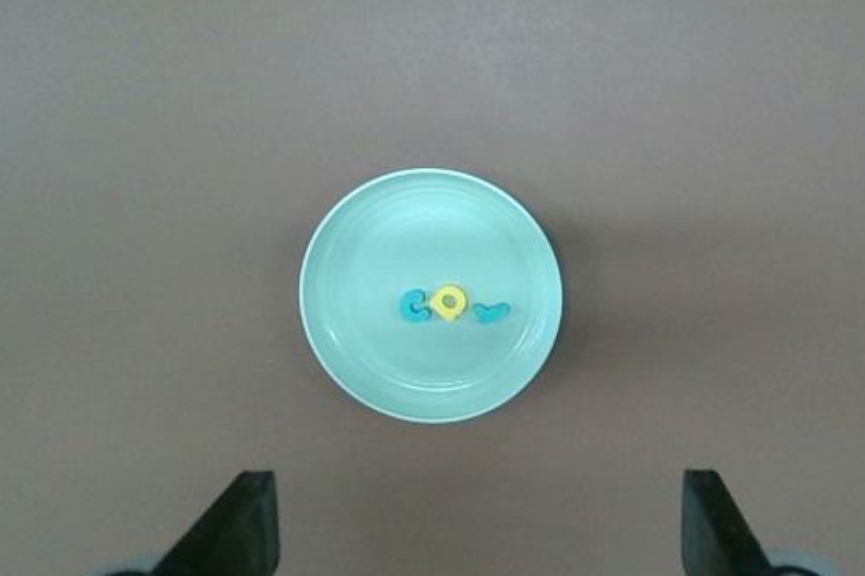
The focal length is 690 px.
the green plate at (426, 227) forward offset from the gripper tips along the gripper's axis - 36.8 centimetres.
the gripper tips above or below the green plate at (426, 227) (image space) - Below.
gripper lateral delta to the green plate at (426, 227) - 6.6 centimetres left.
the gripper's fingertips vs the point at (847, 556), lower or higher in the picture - Higher.
